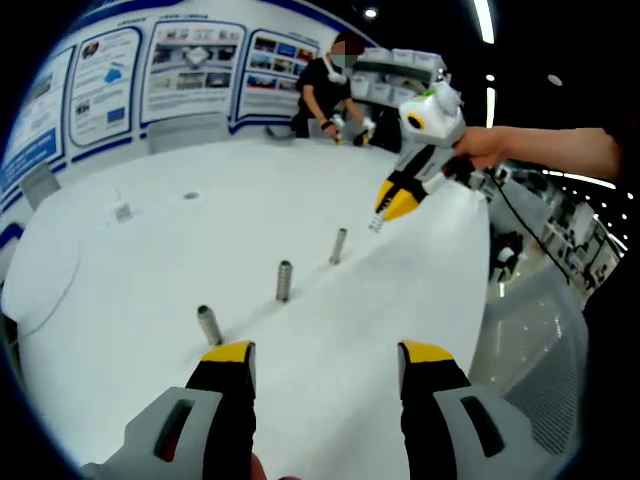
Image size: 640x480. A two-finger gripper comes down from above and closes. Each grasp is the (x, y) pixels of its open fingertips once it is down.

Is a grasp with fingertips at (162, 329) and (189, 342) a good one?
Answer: No

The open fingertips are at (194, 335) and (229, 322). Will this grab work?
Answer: Yes

